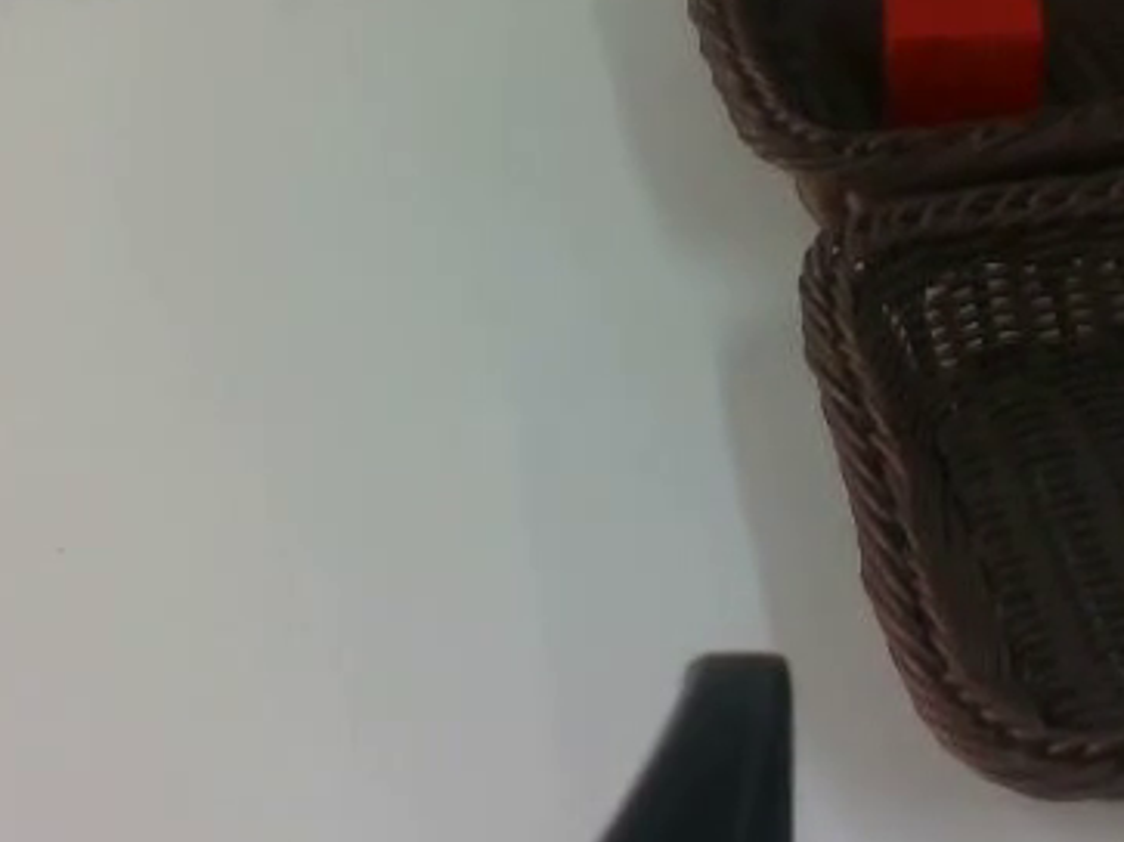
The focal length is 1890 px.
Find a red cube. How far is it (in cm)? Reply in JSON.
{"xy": [961, 1], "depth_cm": 61.2}
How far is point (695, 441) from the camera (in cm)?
56.8
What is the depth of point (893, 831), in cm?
47.5
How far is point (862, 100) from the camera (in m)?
0.661
